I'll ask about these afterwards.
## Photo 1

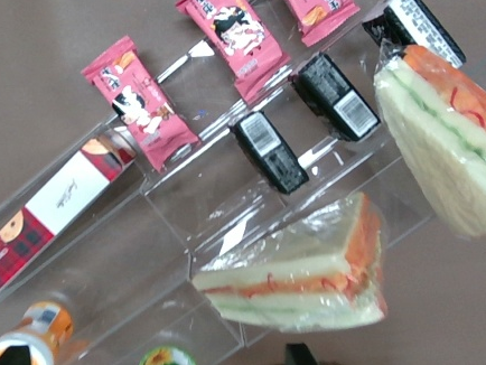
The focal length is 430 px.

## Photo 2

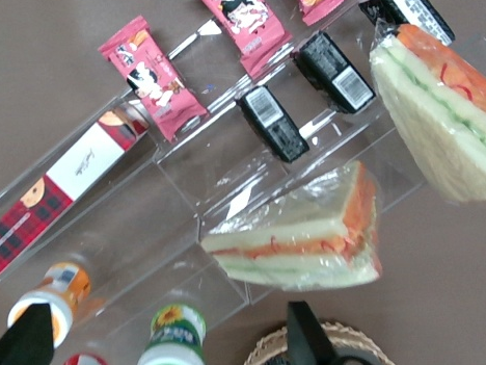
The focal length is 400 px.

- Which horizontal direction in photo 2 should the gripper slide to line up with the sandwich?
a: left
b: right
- b
